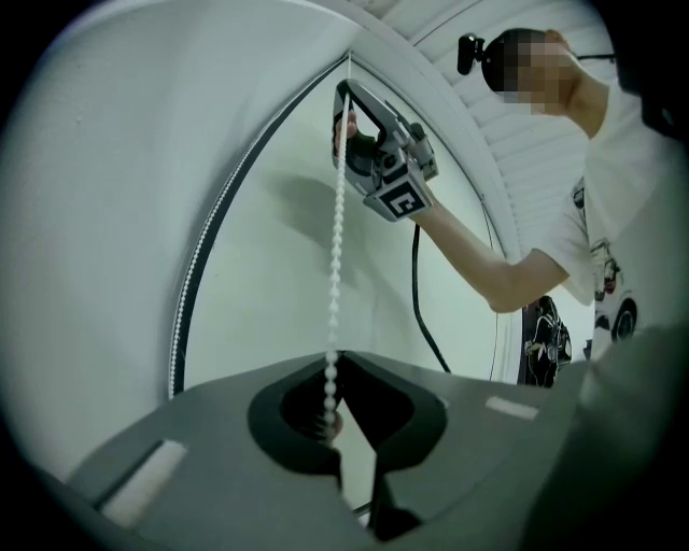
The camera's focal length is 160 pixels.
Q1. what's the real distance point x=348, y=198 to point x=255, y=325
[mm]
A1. 231 mm

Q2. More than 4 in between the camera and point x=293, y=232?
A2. yes

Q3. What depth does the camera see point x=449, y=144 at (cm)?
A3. 85.5 cm

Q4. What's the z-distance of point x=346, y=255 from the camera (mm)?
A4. 236 mm

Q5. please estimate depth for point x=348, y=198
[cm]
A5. 25.6 cm

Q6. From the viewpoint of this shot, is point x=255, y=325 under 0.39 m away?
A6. yes

